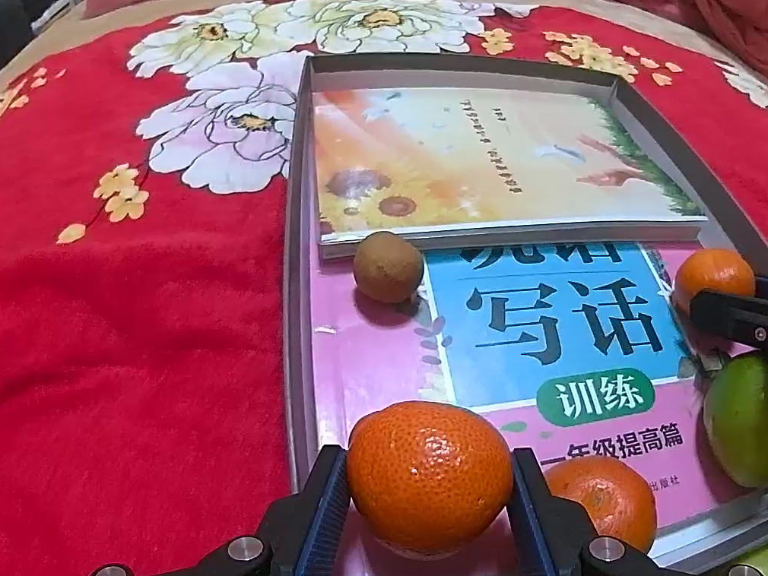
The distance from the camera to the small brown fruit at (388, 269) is 16.6cm.
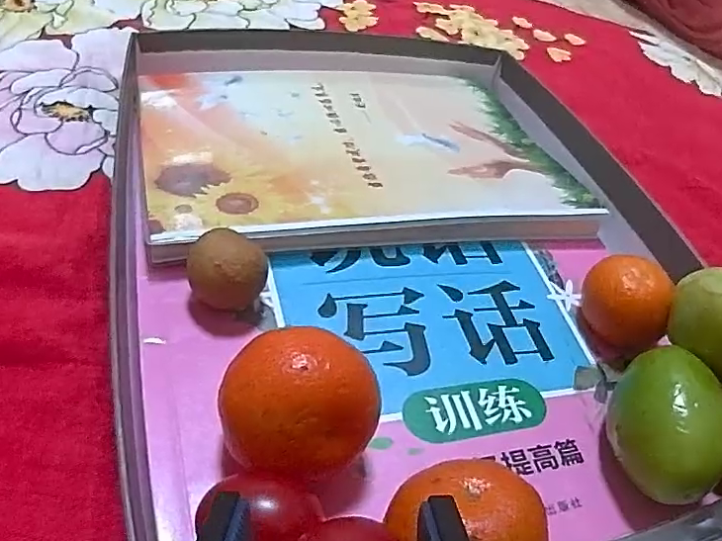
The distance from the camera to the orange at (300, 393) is 14.4cm.
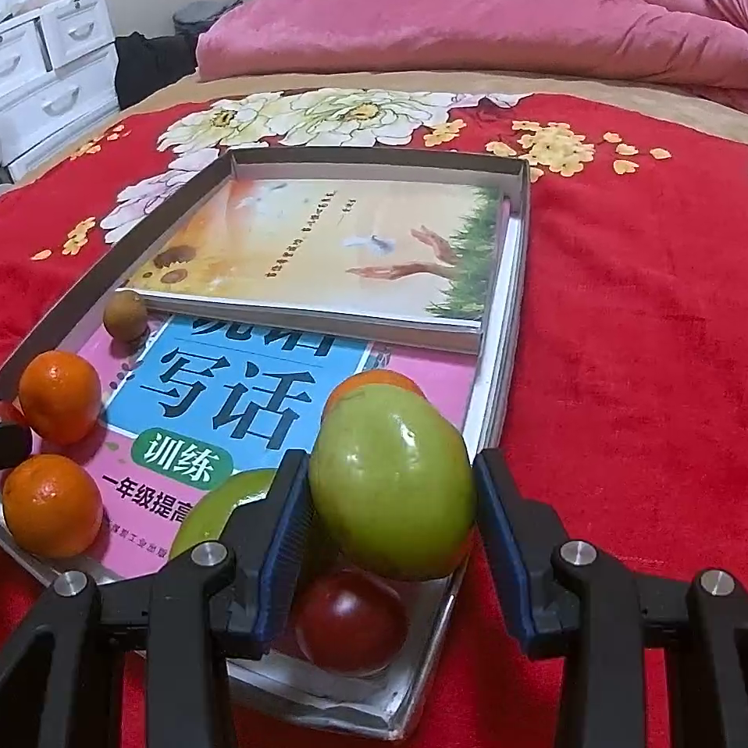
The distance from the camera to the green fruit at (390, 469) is 9.7cm.
